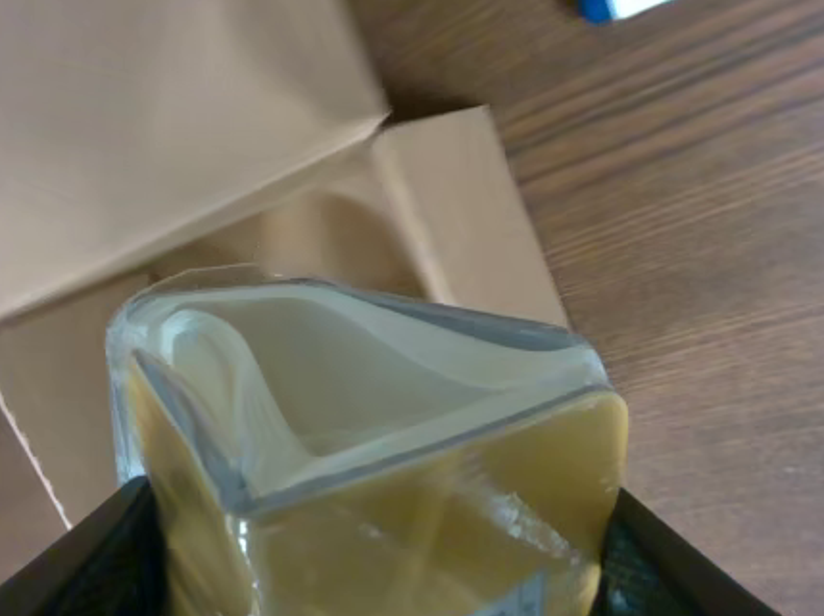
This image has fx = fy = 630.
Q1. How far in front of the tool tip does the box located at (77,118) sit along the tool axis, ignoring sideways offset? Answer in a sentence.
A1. Along where the gripper points, the separation between its tips and the box located at (77,118) is 10.8 cm.

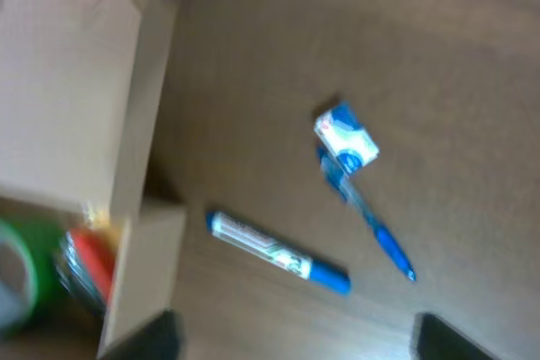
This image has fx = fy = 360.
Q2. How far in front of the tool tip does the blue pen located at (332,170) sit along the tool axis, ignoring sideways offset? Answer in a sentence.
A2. Along where the gripper points, the separation between its tips and the blue pen located at (332,170) is 21.9 cm.

